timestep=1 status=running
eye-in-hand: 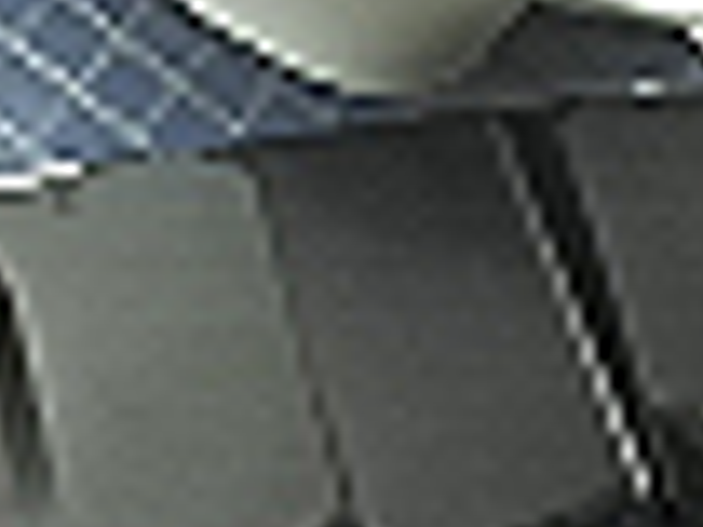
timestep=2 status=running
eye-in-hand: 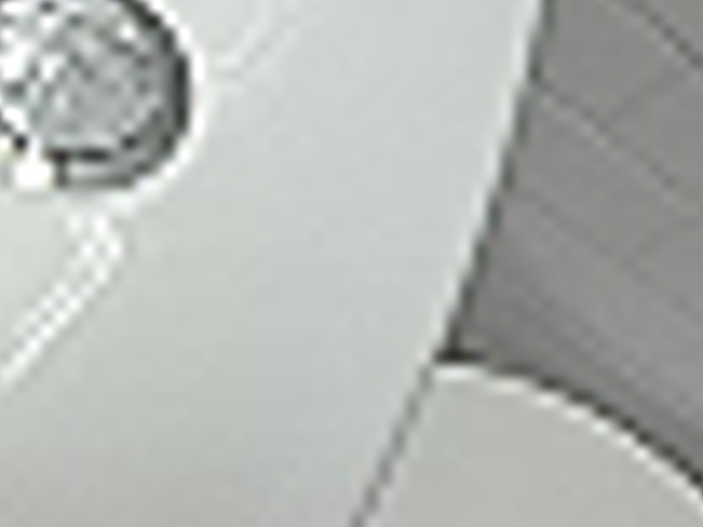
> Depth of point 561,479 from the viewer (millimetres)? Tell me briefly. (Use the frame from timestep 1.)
Approximately 661 millimeters.
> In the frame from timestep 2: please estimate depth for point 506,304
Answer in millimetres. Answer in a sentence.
It's 760 millimeters away.
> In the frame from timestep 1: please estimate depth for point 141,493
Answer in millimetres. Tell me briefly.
554 millimeters or so.
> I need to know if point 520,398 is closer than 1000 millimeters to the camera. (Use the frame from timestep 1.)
yes
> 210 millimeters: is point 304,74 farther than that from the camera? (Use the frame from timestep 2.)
yes
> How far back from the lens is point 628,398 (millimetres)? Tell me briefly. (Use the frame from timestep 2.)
790 millimeters.
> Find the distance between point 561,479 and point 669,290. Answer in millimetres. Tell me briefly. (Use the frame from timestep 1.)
Looks like 128 millimeters.
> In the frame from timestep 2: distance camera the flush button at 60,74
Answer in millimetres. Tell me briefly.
Depth: 288 millimeters.
